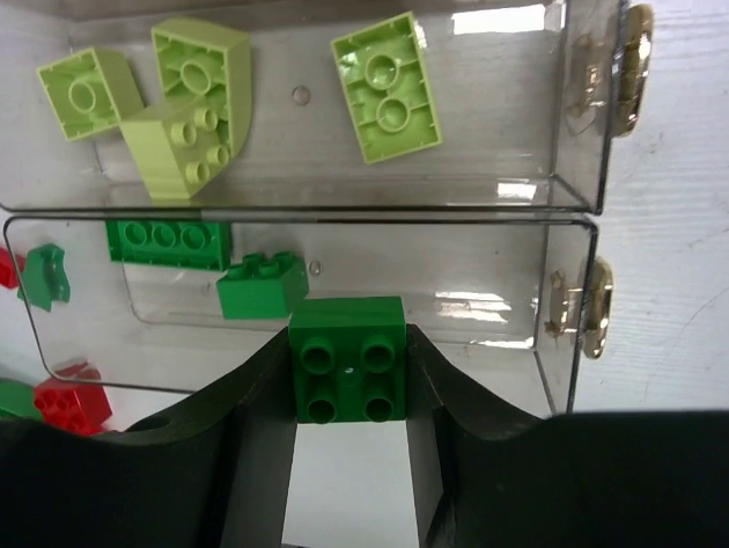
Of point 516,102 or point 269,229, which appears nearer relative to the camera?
point 516,102

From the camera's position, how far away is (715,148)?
17.9 centimetres

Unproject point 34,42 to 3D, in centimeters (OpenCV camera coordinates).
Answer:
(-16.0, -11.2, 22.1)

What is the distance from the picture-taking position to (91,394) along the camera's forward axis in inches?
11.03

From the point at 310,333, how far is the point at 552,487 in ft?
0.311

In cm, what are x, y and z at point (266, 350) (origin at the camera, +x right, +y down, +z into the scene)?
(-2.5, 2.0, 11.8)

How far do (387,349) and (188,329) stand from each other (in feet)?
0.573

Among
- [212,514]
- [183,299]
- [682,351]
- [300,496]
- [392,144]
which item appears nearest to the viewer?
[212,514]

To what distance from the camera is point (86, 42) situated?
21.5 cm

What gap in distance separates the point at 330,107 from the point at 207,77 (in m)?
0.052

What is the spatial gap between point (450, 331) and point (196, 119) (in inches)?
5.89

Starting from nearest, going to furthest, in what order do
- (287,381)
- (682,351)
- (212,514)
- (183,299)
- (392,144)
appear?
(212,514) → (287,381) → (392,144) → (682,351) → (183,299)

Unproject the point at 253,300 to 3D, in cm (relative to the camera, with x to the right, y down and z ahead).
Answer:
(-5.0, 1.2, 20.6)

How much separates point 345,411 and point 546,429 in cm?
10.1

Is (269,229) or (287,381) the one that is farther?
(269,229)

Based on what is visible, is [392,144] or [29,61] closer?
[392,144]

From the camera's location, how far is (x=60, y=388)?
0.273 m

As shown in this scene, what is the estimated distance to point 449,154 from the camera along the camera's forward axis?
0.656ft

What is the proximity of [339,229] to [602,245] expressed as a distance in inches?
4.69

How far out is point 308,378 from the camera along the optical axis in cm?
12.8

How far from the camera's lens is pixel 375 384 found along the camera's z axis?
0.421ft

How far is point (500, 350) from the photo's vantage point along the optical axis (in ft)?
0.745

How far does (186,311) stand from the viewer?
0.256 metres
